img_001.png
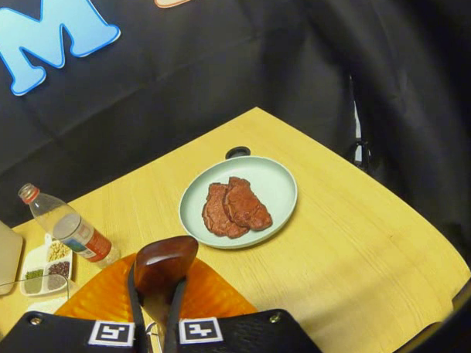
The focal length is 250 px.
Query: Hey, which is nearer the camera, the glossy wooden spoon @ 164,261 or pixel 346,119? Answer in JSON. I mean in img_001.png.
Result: {"result": "glossy wooden spoon @ 164,261"}
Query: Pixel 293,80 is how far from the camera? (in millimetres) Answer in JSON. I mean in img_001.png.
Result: {"result_mm": 719}
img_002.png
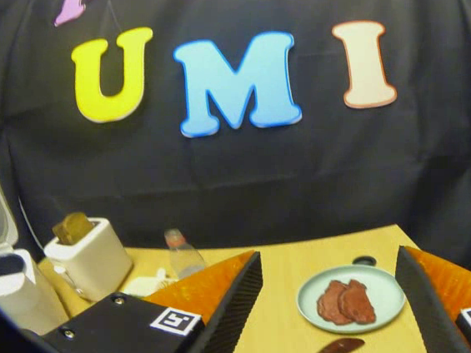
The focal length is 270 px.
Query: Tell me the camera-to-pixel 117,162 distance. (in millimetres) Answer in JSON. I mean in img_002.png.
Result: {"result_mm": 814}
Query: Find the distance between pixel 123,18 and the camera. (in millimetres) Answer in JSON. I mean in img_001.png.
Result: {"result_mm": 463}
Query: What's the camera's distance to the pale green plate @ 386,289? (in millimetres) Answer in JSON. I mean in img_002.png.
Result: {"result_mm": 398}
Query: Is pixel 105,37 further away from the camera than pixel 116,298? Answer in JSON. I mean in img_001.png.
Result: {"result": true}
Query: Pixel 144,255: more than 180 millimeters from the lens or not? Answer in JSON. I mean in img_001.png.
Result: {"result": false}
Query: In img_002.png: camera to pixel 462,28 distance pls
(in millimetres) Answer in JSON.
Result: {"result_mm": 506}
